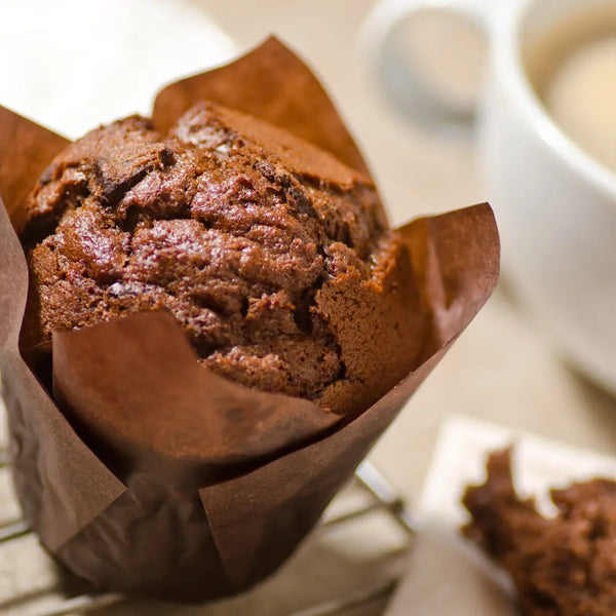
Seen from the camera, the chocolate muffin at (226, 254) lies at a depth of 0.25 m.
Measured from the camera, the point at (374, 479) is 0.33 m away.
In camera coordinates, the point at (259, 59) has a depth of 0.30 m.
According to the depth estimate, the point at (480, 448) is 0.33 m from the camera.
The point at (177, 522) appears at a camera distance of 0.26 m.
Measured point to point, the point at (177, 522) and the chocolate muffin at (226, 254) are 0.05 m apart.
